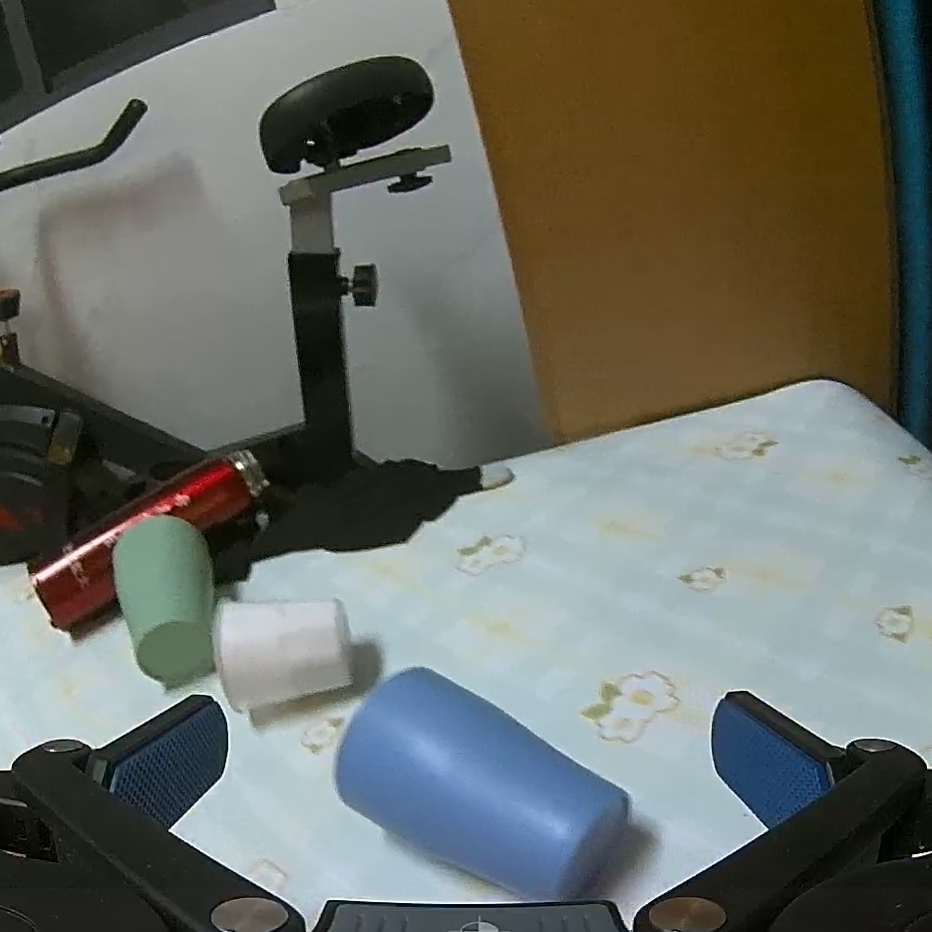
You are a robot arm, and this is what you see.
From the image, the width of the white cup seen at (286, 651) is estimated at 0.070 m.
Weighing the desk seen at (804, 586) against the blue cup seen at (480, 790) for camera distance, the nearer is the blue cup.
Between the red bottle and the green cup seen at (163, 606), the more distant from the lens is the red bottle.
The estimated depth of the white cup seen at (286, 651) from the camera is 0.363 m.
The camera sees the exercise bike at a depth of 0.804 m.
